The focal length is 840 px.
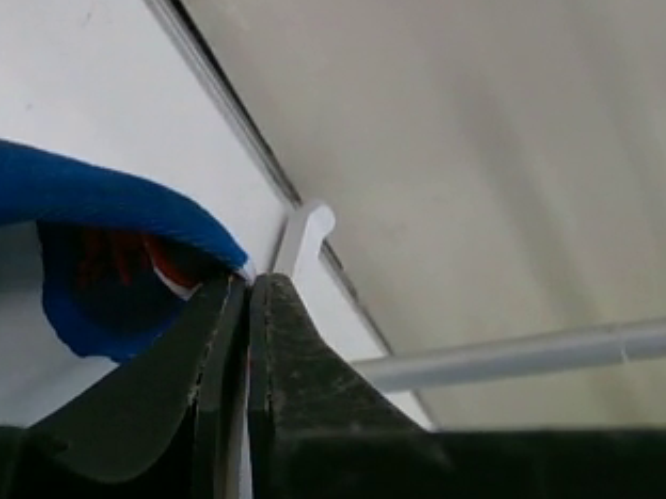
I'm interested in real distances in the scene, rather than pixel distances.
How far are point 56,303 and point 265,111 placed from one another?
1.682ft

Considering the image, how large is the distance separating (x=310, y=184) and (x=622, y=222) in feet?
0.837

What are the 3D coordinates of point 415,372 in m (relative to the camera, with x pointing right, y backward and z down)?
(0.050, -0.528, 0.075)

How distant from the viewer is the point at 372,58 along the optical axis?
626mm

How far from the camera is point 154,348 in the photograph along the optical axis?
0.340ft

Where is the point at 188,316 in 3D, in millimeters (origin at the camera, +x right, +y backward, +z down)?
(-20, -117, 9)

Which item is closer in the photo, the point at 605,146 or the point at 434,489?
the point at 434,489

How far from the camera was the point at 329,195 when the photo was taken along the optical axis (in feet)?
2.367

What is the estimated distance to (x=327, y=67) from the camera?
2.096 feet

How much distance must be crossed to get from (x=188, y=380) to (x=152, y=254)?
0.092 m

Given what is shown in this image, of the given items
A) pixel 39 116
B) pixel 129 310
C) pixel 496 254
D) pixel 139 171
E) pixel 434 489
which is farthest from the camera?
pixel 496 254

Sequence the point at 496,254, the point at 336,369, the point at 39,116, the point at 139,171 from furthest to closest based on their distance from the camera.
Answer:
the point at 496,254 → the point at 139,171 → the point at 39,116 → the point at 336,369

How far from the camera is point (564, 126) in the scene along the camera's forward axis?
0.633 metres

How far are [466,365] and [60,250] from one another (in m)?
0.367

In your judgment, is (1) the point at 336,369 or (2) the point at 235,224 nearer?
(1) the point at 336,369

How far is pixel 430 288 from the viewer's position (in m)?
0.773

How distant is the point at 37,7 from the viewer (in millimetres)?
491

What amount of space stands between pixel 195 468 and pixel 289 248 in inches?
23.15

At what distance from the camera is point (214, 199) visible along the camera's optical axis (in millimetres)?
608

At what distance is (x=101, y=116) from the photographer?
52.0cm

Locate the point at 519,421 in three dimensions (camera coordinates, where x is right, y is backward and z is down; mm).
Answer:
(187, -868, 172)

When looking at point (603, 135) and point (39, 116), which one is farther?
point (603, 135)

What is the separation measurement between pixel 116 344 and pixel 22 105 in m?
0.331
